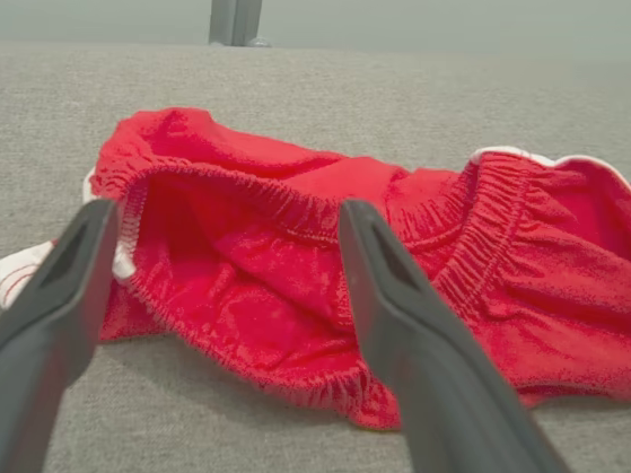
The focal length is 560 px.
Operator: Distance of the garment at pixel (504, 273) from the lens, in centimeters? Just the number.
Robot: 21
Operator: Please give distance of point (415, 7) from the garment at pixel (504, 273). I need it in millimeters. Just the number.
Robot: 676
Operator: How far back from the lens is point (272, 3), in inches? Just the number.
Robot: 29
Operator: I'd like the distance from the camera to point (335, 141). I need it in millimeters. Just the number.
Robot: 310
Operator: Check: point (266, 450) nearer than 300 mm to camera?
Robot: Yes.
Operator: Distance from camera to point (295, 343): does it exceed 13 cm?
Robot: Yes.
